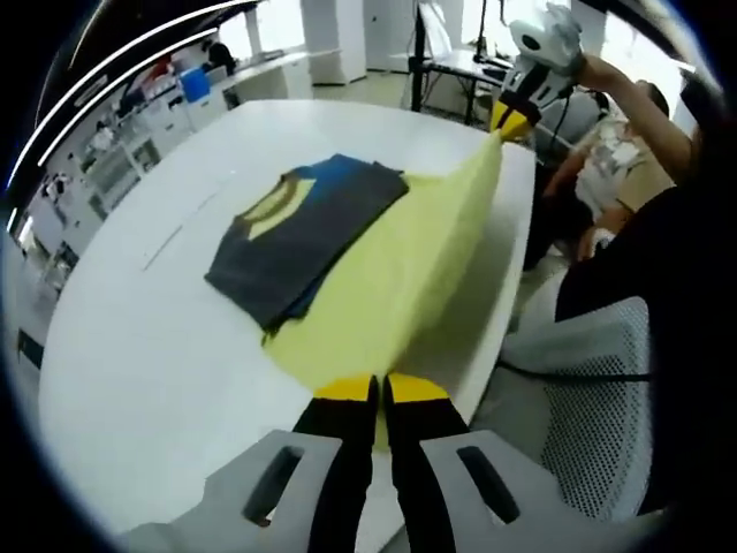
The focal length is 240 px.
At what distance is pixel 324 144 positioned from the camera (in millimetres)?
481

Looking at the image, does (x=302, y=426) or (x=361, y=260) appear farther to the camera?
(x=361, y=260)

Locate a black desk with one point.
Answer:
(449, 63)

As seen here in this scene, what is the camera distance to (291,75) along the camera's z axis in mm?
2049

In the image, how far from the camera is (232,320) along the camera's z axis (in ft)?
0.862

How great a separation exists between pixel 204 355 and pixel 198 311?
6.7cm

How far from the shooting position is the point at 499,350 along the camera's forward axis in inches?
9.35

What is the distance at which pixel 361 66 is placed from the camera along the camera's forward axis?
3.211 meters

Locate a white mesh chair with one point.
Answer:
[587,392]

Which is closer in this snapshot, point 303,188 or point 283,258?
point 283,258

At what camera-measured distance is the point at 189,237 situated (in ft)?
1.143

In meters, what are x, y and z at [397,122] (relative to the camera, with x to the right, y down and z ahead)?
(0.048, -0.373, 0.538)

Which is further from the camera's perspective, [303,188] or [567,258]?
[567,258]

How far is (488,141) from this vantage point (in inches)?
9.06

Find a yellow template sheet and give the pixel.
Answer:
(415,277)

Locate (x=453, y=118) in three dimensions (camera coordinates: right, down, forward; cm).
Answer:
(71.5, -146.8, 195.5)

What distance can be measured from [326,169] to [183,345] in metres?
0.374

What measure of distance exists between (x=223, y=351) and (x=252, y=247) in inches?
6.05

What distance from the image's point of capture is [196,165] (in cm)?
50.8

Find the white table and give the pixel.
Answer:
(150,369)

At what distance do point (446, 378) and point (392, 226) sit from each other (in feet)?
0.687
